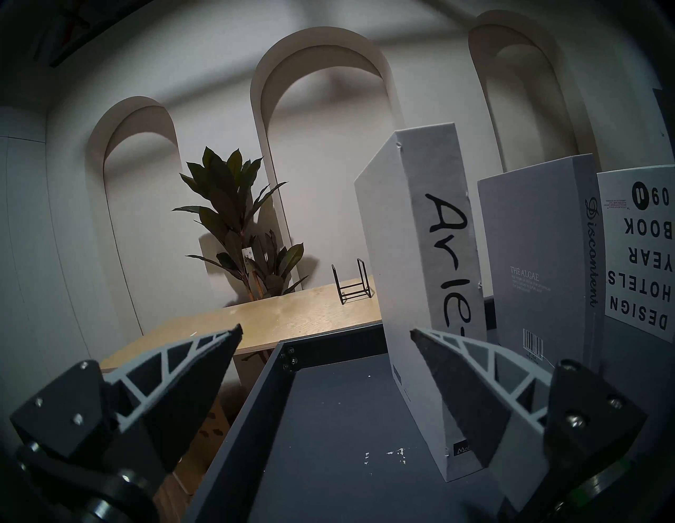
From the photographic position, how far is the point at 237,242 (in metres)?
1.210

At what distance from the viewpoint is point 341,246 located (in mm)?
1616

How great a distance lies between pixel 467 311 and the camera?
0.538 feet

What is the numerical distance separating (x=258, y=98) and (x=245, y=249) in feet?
3.106

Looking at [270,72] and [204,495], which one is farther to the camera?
[270,72]

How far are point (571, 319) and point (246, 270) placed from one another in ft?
4.265

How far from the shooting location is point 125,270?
1701 millimetres

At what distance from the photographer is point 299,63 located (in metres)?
1.476

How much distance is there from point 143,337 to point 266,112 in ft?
4.722

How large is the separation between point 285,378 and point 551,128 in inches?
85.25

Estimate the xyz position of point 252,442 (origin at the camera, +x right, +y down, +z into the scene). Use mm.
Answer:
(-81, 187, 240)

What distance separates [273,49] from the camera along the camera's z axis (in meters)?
1.326

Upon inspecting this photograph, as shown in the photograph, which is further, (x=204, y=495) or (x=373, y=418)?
(x=373, y=418)

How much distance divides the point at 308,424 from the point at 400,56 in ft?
5.582

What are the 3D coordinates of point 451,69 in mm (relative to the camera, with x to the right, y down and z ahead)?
(670, -1068, 1267)

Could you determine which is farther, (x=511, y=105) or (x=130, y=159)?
(x=130, y=159)

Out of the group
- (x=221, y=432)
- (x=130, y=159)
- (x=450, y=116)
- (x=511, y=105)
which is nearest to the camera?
(x=221, y=432)

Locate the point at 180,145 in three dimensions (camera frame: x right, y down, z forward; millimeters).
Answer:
(-889, -673, 1389)

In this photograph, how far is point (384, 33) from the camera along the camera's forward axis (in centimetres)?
126.0

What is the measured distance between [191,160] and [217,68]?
570mm

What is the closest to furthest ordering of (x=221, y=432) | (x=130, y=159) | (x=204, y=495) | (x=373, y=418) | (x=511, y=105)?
(x=204, y=495), (x=373, y=418), (x=221, y=432), (x=511, y=105), (x=130, y=159)

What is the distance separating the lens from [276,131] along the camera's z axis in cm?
154.4

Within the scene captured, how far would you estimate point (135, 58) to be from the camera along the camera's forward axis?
1.324 m
